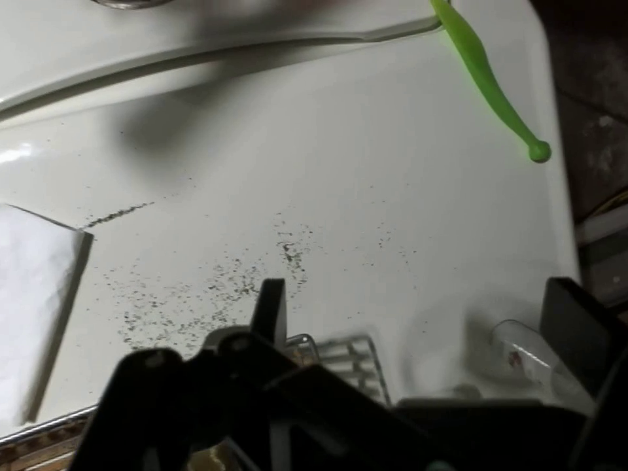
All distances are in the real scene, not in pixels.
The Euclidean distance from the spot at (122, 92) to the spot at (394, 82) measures 22.6 cm.
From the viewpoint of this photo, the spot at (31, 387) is 38.8 cm away.
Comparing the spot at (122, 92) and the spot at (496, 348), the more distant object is the spot at (496, 348).
